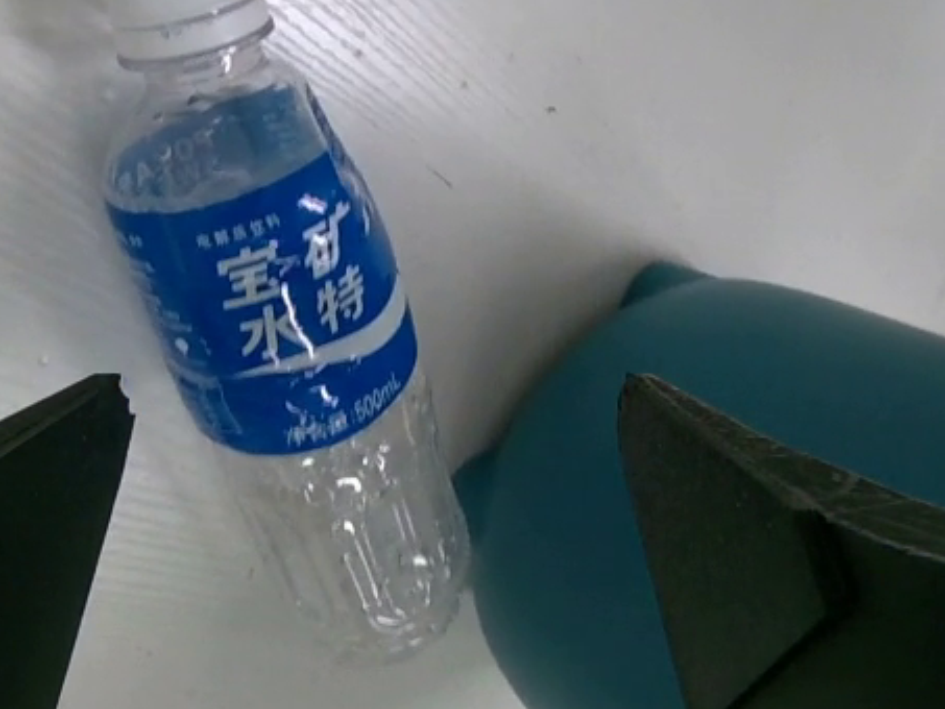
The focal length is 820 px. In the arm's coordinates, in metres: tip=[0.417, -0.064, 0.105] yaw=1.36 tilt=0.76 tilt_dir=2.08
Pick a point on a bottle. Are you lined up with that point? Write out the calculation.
Bottle: at (245, 217)
Going straight down, the gripper lands at: (297, 335)
Error right in the image ~ -0.009 m
Error up in the image ~ 0.027 m
Image right, in the arm's axes = (cos(yaw), sin(yaw)) = (cos(1.36), sin(1.36)) = (0.209, 0.978)
Image up, in the arm's axes = (-sin(yaw), cos(yaw)) = (-0.978, 0.209)
Move = error right * image right + error up * image up = -0.009 * (0.209, 0.978) + 0.027 * (-0.978, 0.209) = (-0.028, -0.003) m
Target = tip + move = (0.417, -0.064) + (-0.028, -0.003) = (0.389, -0.067) m
Distance to move = sqrt((-0.028)**2 + (-0.003)**2) = 0.028 m
Lined up (within 0.02 m)? 0.028 >= 0.02, so no
